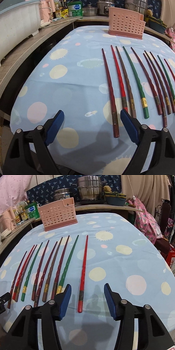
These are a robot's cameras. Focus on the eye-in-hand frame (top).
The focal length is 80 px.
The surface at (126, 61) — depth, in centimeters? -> 19.8
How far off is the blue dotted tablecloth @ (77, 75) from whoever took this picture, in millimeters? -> 180
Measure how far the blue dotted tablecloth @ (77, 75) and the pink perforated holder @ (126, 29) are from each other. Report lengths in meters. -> 0.338
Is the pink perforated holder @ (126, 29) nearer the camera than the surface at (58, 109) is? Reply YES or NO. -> NO
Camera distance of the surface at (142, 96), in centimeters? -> 13.3
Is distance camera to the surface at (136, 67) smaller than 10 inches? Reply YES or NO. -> YES
